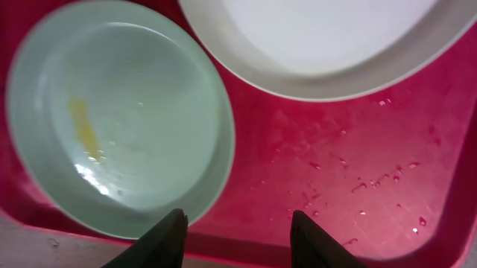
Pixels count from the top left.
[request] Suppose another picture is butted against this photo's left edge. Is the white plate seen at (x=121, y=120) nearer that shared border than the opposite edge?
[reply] Yes.
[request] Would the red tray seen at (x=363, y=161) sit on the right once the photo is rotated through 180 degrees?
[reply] No.
